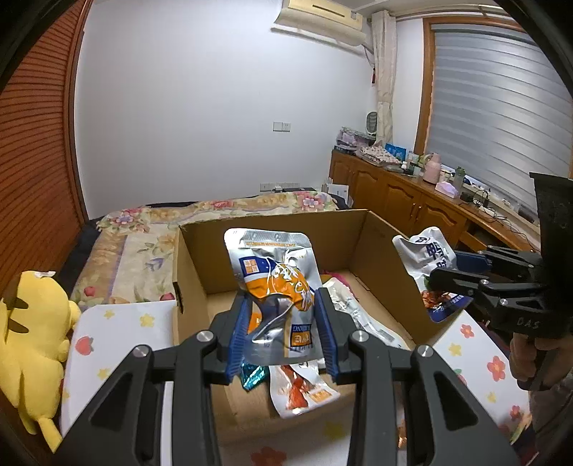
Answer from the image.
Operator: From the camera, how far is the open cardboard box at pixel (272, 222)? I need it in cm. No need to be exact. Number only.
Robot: 30
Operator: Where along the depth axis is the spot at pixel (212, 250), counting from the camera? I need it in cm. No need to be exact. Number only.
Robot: 29
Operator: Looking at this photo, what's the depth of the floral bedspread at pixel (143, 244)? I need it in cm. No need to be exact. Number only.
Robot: 82
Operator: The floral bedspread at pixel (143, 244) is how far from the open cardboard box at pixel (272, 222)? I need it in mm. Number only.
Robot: 795
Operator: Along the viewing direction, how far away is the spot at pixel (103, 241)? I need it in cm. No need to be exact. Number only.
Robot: 72
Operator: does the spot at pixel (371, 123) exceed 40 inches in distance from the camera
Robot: Yes
